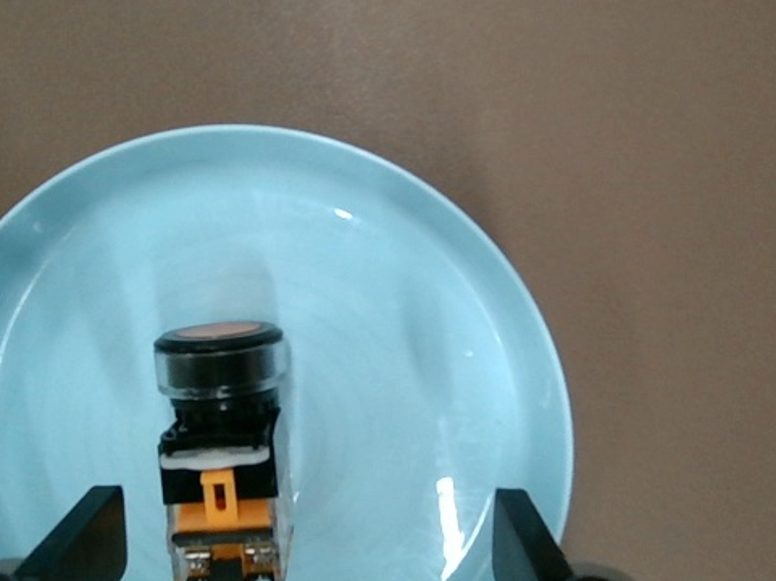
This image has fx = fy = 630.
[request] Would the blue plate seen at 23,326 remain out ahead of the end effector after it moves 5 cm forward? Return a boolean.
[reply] false
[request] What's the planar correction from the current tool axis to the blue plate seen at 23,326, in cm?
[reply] 8.6 cm to the left; 4.8 cm up
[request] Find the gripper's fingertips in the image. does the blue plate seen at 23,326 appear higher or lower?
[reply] higher
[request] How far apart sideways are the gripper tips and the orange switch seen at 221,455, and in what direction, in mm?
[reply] 22 mm to the left
